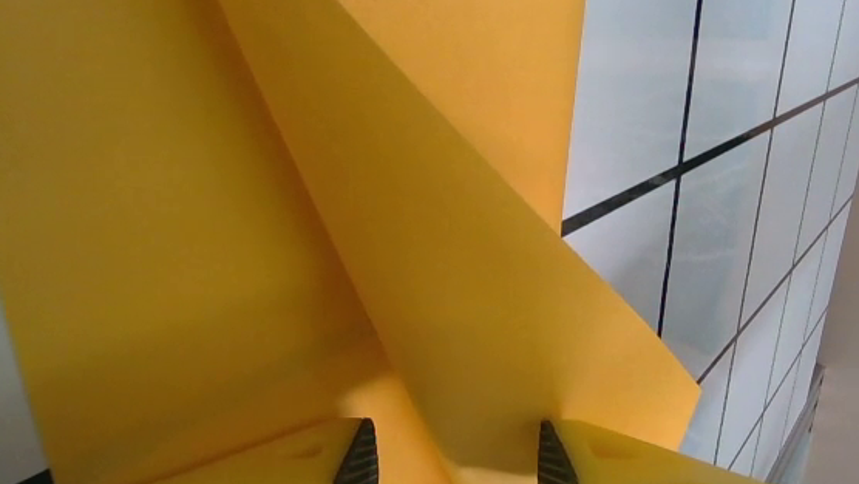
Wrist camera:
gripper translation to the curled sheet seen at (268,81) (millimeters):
22 to the left, 56 up, 1 back
